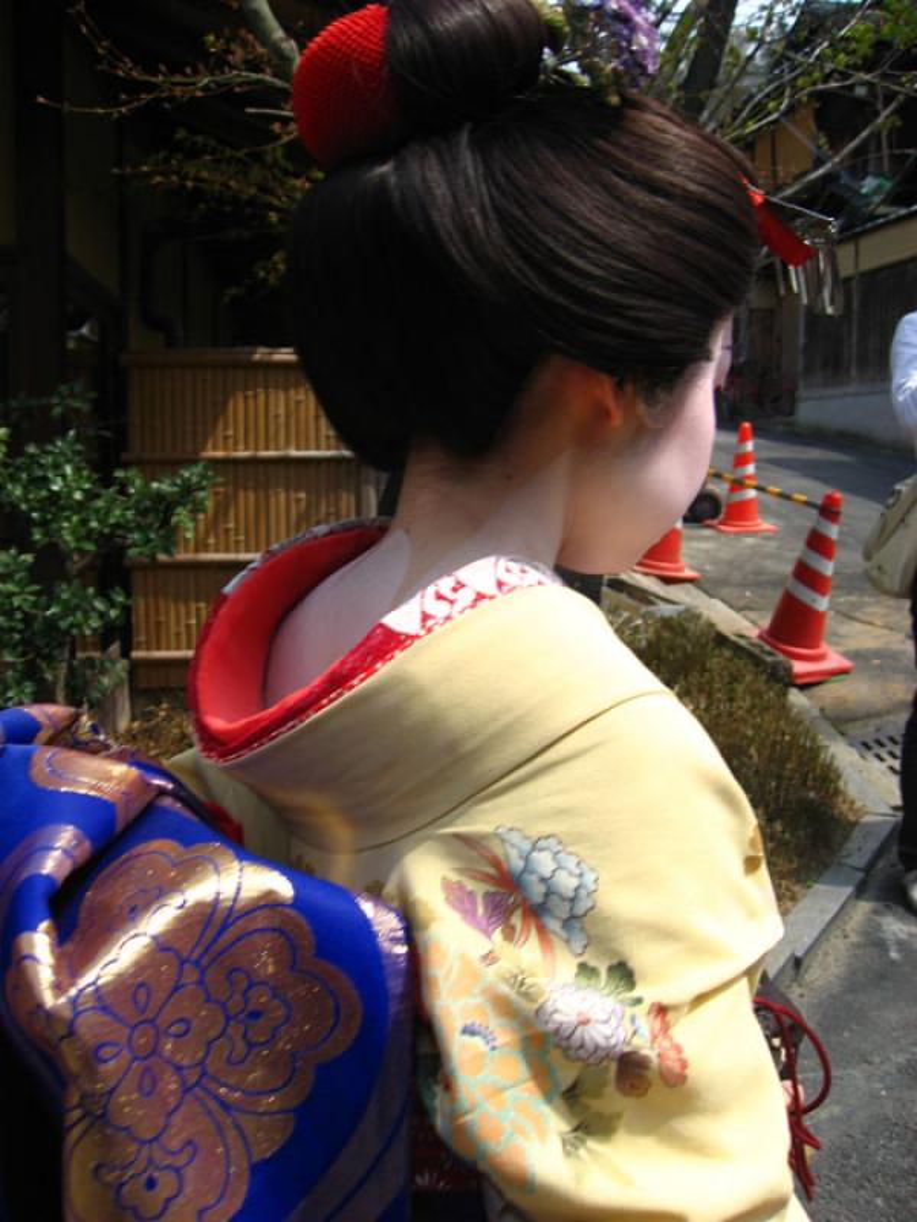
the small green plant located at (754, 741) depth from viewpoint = 490.2 centimeters
